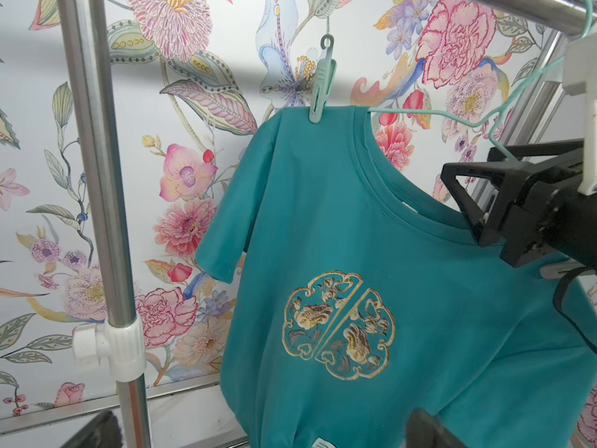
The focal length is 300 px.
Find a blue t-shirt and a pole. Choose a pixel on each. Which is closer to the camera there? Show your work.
Blue t-shirt: pixel (387, 319), depth ≈ 35.8 cm
Pole: pixel (113, 209), depth ≈ 17.7 cm
Comparison: 17.7 < 35.8
Answer: pole
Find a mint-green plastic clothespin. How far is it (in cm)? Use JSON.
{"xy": [322, 89], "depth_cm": 33.5}
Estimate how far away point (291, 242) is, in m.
0.38
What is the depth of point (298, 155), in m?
0.35
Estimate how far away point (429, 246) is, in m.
0.32
